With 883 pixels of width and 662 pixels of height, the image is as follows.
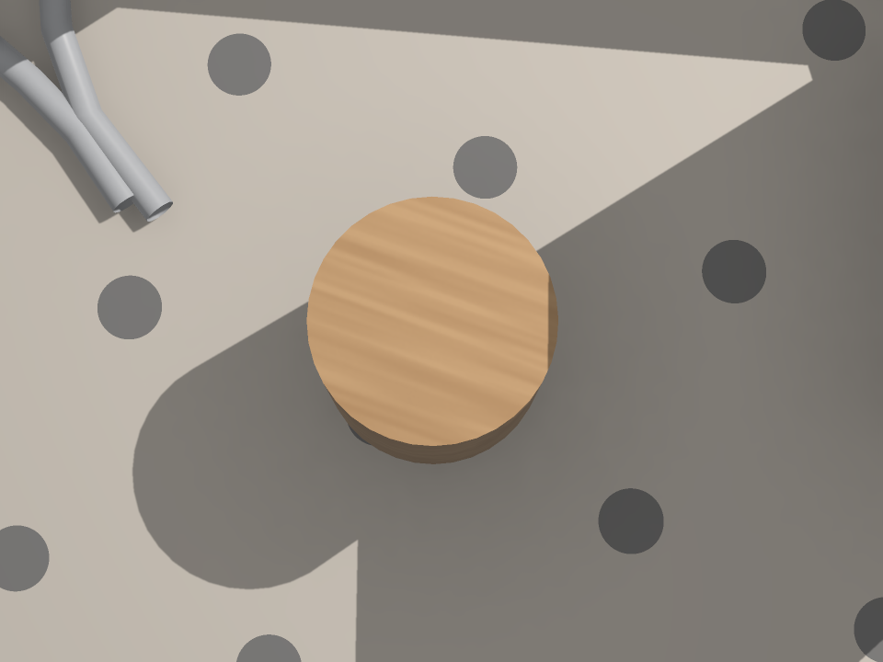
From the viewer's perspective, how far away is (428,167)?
0.42 meters

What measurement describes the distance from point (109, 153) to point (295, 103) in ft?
0.13

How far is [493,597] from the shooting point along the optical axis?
40.9cm

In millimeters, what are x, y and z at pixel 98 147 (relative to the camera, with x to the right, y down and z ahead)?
(-71, -38, 414)

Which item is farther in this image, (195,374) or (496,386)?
(195,374)

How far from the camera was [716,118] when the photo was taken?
16.60 inches

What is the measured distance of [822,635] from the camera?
1.338ft

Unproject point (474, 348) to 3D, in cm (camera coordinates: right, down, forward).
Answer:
(0.6, 0.3, 36.2)

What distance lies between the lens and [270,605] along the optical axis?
40.8cm

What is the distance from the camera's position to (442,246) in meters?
0.36

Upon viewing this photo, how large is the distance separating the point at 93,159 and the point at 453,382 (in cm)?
10.2

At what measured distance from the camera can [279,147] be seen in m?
0.42

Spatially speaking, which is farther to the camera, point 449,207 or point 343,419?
point 343,419

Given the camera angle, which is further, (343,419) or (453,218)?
(343,419)

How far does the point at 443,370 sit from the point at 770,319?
0.289 ft

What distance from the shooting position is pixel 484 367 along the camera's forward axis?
1.186ft

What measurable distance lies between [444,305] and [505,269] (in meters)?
0.01

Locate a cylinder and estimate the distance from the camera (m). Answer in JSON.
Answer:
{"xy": [432, 328], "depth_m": 0.362}
